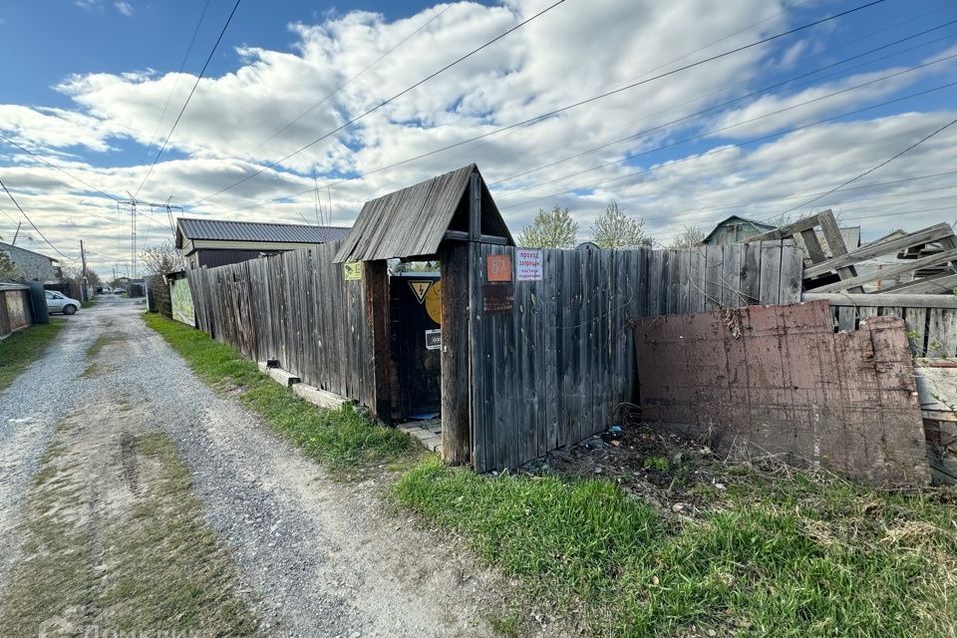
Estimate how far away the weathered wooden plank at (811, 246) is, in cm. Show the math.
Opposite edges: (808, 228), (821, 262)
Real span ~ 38.3 cm
Span in pixels = sqrt((821 - 808)**2 + (262 - 228)**2) = 36 px
Focal length ~ 400 px
Distance = focal length * real span / span in pixels = 400 * 38.3 / 36 = 425.6 cm
